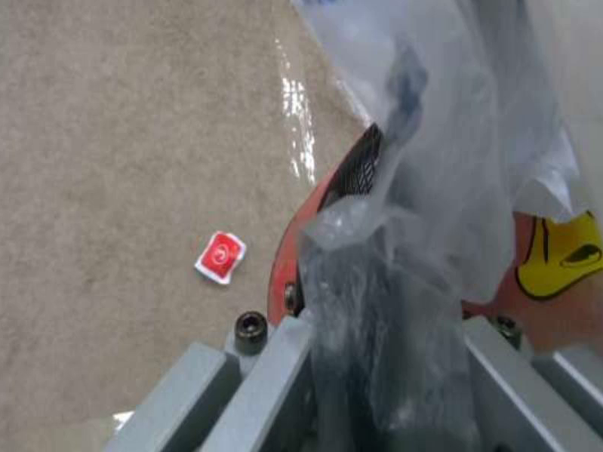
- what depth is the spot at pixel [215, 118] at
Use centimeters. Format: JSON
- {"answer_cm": 54.1}
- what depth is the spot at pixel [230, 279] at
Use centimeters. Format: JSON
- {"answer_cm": 47.2}
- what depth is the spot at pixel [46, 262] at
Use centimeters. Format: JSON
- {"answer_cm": 43.8}
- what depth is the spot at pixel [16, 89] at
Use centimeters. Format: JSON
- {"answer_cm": 49.8}
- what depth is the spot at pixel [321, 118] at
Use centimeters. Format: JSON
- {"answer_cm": 57.6}
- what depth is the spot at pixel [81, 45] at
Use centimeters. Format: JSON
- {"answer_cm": 53.6}
